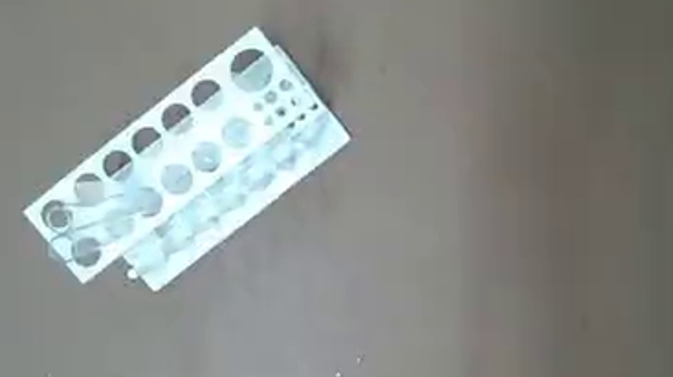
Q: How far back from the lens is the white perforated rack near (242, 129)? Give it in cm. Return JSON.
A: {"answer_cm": 51.8}
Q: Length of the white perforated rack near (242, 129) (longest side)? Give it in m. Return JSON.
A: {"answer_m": 0.225}
